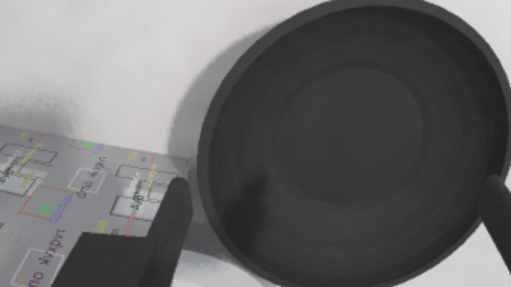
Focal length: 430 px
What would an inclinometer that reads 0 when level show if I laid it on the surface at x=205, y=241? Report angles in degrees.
90
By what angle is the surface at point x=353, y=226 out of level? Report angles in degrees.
30
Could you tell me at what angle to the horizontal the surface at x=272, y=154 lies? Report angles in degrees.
26
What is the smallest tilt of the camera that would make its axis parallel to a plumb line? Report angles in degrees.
24
